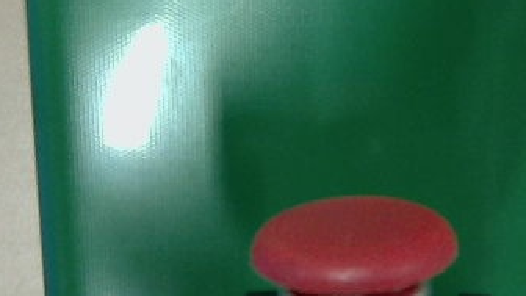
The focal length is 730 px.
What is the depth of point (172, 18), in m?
0.181
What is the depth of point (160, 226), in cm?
19.0
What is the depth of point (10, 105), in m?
0.255
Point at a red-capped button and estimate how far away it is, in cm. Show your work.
Position in the image: (365, 245)
Edge pixels: (252, 260), (454, 235)
Span in the image = √((454 - 252)² + (260 - 235)²) = 204 px
Real span ≈ 4.3 cm
Depth = focal length · real span / span in the image = 730 · 4.3 / 204 = 15.4 cm
